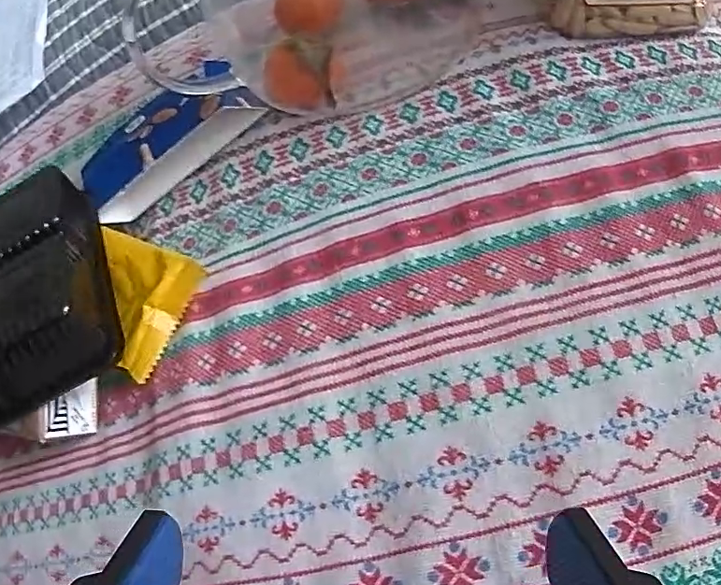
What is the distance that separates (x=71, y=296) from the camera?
0.652 ft

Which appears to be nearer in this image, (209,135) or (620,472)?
(620,472)

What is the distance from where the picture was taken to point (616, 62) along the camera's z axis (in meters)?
0.24

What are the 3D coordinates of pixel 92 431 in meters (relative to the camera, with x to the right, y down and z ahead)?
(-0.120, 0.059, 0.232)

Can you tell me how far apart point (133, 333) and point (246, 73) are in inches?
5.56

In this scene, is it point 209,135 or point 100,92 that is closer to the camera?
point 209,135

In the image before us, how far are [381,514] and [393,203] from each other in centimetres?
12.4

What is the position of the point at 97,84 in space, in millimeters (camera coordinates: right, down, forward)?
(-184, -152, 362)

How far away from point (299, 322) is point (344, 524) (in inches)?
3.14

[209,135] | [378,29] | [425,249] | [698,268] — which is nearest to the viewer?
[698,268]

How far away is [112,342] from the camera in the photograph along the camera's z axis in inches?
8.51

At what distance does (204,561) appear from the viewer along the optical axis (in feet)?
0.61

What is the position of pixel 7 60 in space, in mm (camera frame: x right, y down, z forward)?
(-279, -195, 373)

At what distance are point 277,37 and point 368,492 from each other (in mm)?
204

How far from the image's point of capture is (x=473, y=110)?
0.818ft

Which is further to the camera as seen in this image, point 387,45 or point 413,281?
point 387,45

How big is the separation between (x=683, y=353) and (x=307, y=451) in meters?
0.13

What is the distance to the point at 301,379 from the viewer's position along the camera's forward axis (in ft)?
0.69

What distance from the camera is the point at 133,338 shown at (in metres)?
0.23

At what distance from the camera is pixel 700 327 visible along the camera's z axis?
0.17 m

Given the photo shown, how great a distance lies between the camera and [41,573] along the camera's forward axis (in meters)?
0.21

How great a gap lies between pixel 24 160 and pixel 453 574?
383 mm

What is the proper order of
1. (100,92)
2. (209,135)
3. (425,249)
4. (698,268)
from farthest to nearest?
(100,92), (209,135), (425,249), (698,268)
